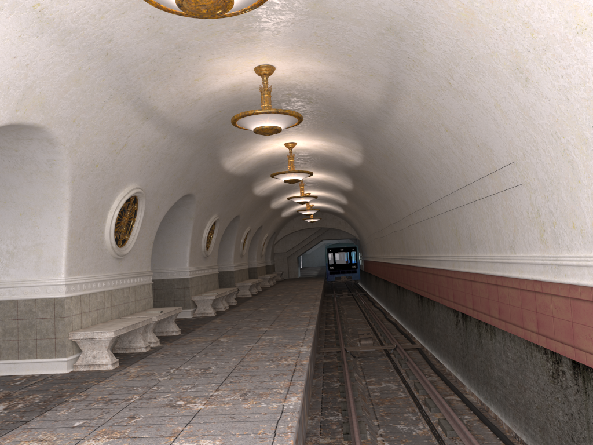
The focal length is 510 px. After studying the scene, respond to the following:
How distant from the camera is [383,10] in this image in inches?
195

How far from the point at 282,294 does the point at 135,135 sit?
12590mm

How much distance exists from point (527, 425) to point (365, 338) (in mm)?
7429

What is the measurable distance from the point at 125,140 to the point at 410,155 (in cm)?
463

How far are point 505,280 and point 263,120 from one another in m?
3.68

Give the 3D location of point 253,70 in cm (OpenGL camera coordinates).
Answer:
(-61, 215, -729)

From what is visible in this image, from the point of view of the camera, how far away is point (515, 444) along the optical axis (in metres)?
6.13

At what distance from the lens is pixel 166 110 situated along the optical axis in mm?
7424

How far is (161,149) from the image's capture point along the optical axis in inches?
332

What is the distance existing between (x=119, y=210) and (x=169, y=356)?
7.75 feet

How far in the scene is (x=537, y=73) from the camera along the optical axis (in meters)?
4.01

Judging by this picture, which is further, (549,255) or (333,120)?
(333,120)

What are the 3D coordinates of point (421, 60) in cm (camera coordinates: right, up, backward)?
(134, 173, -549)

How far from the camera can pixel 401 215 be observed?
13113 millimetres

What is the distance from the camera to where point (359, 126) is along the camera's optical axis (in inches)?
369

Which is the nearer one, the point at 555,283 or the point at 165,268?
the point at 555,283

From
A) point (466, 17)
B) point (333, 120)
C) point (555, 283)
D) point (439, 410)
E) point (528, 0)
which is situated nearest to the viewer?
point (528, 0)

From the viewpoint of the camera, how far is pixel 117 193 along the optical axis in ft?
25.9

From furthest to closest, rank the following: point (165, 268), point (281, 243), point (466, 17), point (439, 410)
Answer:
1. point (281, 243)
2. point (165, 268)
3. point (439, 410)
4. point (466, 17)

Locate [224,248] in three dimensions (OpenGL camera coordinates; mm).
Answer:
(-2627, -939, -18715)

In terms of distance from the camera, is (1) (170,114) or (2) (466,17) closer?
(2) (466,17)

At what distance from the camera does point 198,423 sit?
14.0 feet

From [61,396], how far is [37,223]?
241 cm
